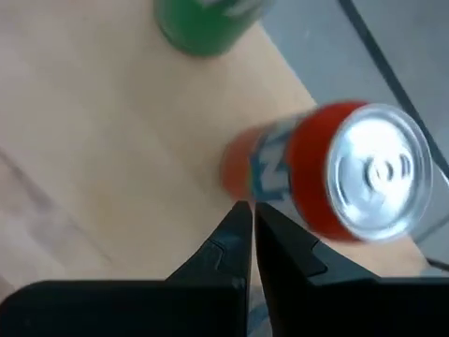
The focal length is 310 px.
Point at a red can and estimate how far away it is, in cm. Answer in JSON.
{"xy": [335, 164], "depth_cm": 11.9}
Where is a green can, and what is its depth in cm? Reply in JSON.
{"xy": [204, 24], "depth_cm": 16.9}
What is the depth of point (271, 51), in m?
0.243
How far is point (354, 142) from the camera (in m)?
0.121
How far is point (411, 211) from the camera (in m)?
0.128
